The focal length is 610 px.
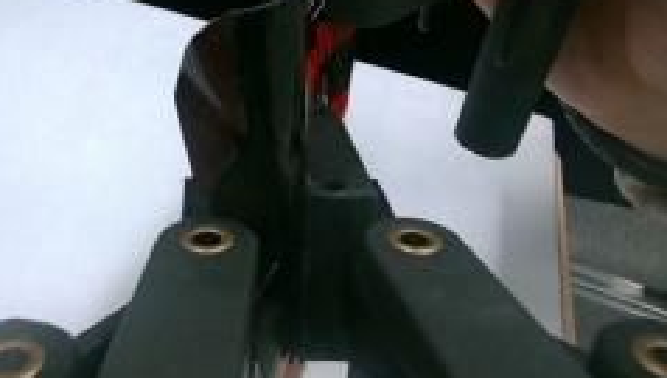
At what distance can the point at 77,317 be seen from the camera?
0.273 m

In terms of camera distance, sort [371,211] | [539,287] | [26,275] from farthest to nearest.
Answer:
[539,287]
[26,275]
[371,211]

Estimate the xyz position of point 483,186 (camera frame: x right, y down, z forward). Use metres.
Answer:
(0.098, -0.003, 0.433)

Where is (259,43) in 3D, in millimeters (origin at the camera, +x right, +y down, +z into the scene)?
(-9, -18, 75)

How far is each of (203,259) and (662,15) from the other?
0.189 m

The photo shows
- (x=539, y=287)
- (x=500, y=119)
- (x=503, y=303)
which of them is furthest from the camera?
(x=539, y=287)

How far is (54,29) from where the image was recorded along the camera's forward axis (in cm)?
47.7

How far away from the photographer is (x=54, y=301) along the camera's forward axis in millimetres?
277

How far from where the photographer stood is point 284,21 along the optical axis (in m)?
0.075

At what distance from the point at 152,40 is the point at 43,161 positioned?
185 mm

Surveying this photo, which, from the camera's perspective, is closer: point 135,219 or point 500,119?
point 500,119

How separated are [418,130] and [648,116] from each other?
9.04 inches

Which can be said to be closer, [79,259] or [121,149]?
[79,259]

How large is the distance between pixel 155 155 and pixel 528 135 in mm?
290

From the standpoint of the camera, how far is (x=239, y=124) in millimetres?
81

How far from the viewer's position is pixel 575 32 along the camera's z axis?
241mm

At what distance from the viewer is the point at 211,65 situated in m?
0.078

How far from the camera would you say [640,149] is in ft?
0.888

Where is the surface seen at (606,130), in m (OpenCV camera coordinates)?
(0.111, -0.025, 0.273)

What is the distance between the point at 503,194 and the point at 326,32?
1.074ft

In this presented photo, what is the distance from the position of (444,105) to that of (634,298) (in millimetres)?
1050

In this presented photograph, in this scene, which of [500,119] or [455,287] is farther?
[500,119]

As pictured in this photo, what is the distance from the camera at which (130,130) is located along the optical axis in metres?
0.394
